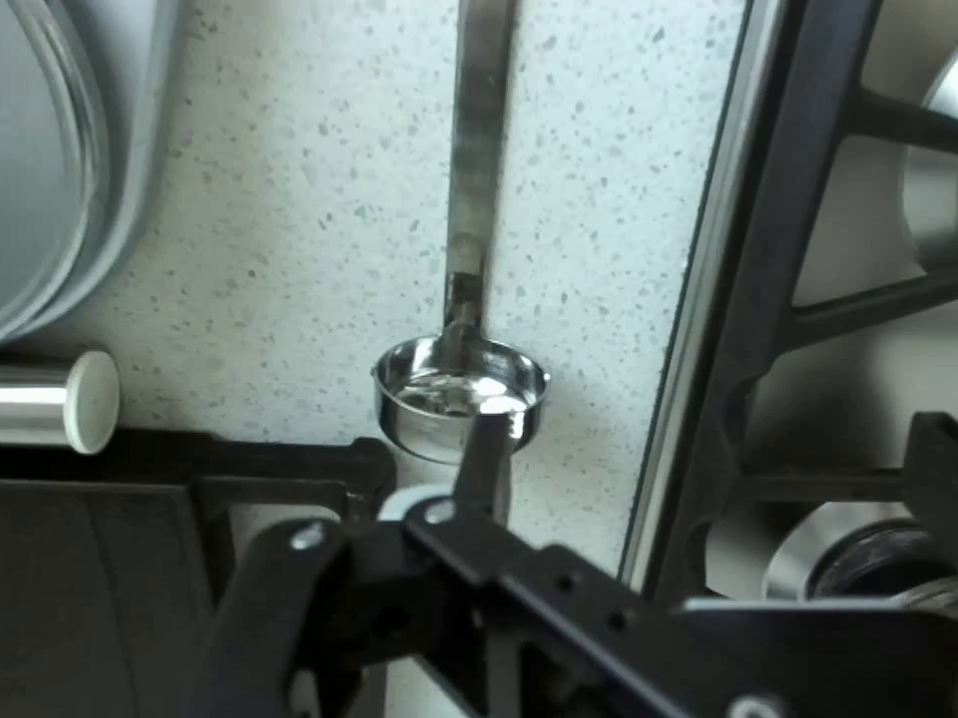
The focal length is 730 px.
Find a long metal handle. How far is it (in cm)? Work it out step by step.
Location: (487, 103)
Opposite edges: (451, 161), (500, 165)
Size in the image = sqrt((500 - 451)^2 + (165 - 161)^2) = 49 px
Physical size ≈ 1.6 cm
Depth = focal length * physical size / size in the image = 730 * 1.6 / 49 = 23.8 cm
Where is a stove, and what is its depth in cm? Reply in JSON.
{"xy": [944, 250], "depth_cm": 30.4}
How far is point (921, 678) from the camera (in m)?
0.084
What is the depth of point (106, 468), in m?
0.245
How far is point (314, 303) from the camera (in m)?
0.252
